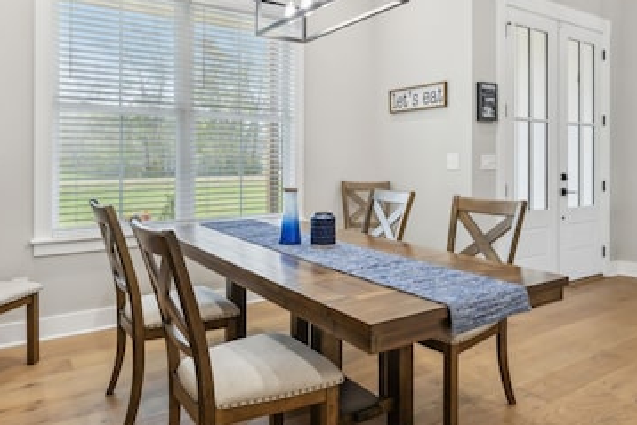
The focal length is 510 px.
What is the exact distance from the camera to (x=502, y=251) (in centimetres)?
388

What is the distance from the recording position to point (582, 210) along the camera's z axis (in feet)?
15.0

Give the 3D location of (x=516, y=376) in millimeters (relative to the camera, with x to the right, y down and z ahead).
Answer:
(1069, 864, 2748)

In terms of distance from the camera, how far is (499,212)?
2.49m

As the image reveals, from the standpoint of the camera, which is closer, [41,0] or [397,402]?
[397,402]

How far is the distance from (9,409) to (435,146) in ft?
10.2

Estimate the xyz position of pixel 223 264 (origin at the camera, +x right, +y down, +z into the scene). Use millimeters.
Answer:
(-363, 193, 2077)

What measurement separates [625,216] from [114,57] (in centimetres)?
470

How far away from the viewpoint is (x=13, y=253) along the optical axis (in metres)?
3.35

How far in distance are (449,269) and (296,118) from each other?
260 cm

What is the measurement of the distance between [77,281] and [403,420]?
2.37 metres

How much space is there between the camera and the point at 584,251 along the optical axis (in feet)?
15.2

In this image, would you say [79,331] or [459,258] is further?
[79,331]

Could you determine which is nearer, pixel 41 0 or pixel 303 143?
pixel 41 0

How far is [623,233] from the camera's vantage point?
4848 millimetres

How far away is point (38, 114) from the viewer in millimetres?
3318

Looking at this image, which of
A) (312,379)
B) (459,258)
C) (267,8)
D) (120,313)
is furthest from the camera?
(267,8)

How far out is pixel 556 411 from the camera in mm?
2362

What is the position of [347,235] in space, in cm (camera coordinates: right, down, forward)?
(17, 11, 271)

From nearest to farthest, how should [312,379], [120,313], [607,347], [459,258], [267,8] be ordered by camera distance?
[312,379], [459,258], [120,313], [607,347], [267,8]

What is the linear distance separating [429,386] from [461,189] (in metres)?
1.67

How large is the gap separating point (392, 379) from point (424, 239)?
2.09m

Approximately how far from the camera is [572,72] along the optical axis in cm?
437
